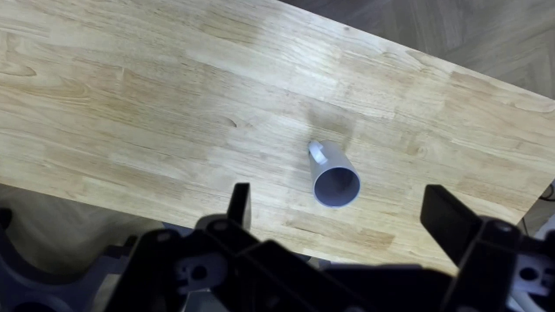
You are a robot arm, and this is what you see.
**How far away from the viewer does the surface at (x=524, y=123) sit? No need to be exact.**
Roughly 64 cm.

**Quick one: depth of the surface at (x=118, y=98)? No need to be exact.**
Roughly 61 cm.

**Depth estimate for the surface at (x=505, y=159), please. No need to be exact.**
Roughly 68 cm.

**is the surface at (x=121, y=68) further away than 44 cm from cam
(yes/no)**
Yes.

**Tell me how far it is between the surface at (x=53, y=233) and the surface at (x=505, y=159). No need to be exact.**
Roughly 185 cm.

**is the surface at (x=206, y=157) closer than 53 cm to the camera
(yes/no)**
No.

